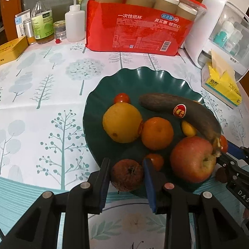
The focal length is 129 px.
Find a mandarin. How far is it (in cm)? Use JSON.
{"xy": [157, 133], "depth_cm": 15.9}
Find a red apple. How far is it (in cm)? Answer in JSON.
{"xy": [193, 159], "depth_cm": 13.1}
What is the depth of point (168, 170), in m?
0.173
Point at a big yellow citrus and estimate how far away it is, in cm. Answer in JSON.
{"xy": [122, 122], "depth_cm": 14.8}
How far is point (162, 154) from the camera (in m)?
0.185
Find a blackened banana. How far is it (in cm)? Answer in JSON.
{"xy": [178, 111], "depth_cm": 17.6}
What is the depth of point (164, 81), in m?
0.248
